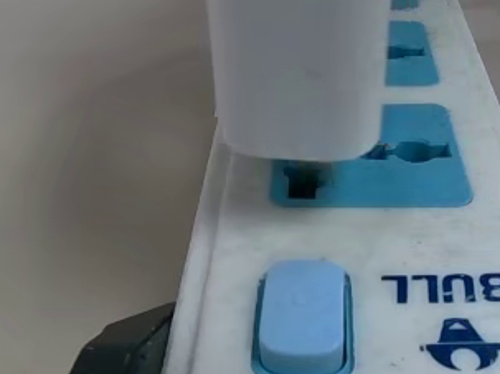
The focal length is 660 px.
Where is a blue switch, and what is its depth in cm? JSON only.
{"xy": [302, 318], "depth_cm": 8.2}
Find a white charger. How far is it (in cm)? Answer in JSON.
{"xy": [297, 14], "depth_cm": 6.7}
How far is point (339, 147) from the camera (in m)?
0.091
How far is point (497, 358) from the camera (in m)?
0.081
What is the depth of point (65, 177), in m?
0.158
